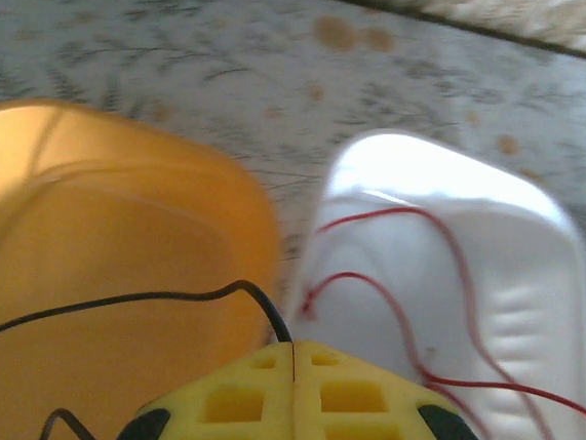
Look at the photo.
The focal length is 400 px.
- Which object lies further away from the lens, the spot at column 8, row 186 or the spot at column 329, row 58?
- The spot at column 329, row 58.
- Of the spot at column 243, row 109 and the spot at column 482, row 98, which has the smaller depth?
- The spot at column 243, row 109.
- Depth of the spot at column 366, row 106 from the viewer? No need to be exact. Don't use digits.
- Thirty-two centimetres.
